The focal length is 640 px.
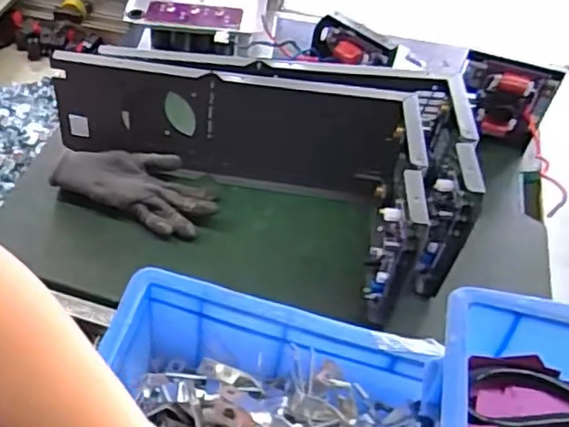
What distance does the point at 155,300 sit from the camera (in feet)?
1.66

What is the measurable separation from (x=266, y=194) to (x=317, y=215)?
6.7cm

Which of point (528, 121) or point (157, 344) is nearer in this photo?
point (157, 344)

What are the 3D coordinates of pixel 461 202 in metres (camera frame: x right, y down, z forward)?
(0.151, -0.012, 0.626)

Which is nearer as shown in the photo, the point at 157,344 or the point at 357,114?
the point at 157,344

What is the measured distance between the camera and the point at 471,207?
0.62 m

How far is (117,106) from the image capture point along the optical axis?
741 millimetres

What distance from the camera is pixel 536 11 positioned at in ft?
4.25

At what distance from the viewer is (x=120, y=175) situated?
2.324 ft

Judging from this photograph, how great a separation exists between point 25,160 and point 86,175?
19.1 cm

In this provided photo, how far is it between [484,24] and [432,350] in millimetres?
942

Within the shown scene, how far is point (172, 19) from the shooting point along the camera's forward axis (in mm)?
891

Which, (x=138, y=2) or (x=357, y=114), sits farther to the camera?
(x=138, y=2)

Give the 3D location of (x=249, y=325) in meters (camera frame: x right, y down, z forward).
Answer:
(-0.030, 0.085, 0.495)

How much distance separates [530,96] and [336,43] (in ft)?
0.74

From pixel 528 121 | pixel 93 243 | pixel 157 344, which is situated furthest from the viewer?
pixel 528 121

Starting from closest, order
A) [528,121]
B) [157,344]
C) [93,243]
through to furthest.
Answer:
[157,344]
[93,243]
[528,121]

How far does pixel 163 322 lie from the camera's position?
1.722 feet

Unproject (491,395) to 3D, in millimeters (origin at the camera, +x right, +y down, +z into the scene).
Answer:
(123, 114, 445)

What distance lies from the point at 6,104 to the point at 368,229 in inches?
22.35

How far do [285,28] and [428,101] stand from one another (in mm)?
392

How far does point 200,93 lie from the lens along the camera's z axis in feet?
2.26

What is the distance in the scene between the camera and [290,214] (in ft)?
2.43
